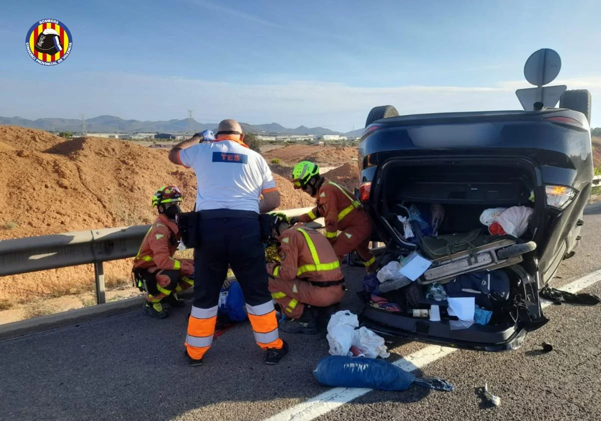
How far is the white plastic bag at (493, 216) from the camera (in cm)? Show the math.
Edge pixels: (503, 207), (486, 226)
Actual size ≈ 21.7 cm
Apparent size = sqrt((503 - 486)^2 + (226 - 207)^2) = 25 px
Focal length ≈ 450 px
Depth = focal length * actual size / apparent size = 450 * 21.7 / 25 = 390.6 cm
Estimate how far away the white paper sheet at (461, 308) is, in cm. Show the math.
Edge pixels: (447, 309), (475, 309)
Actual size ≈ 21.3 cm
Apparent size = 475 - 447 = 28 px
Depth = focal length * actual size / apparent size = 450 * 21.3 / 28 = 342.3 cm
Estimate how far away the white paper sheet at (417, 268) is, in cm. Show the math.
Edge pixels: (424, 257), (404, 277)
Actual size ≈ 22.8 cm
Apparent size = sqrt((424 - 404)^2 + (277 - 257)^2) = 28 px
Depth = focal length * actual size / apparent size = 450 * 22.8 / 28 = 366.4 cm
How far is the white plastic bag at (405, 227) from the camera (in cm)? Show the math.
Edge pixels: (399, 215), (408, 239)
Actual size ≈ 25.0 cm
Apparent size = sqrt((408 - 399)^2 + (239 - 215)^2) = 26 px
Depth = focal length * actual size / apparent size = 450 * 25.0 / 26 = 432.7 cm
